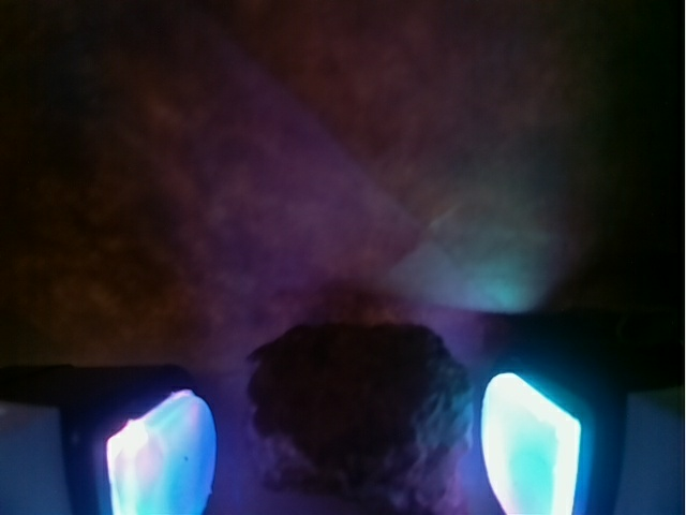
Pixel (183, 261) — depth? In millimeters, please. 60 millimeters
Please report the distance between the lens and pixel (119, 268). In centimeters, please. 6.1 centimeters
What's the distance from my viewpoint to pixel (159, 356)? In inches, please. 2.8 inches
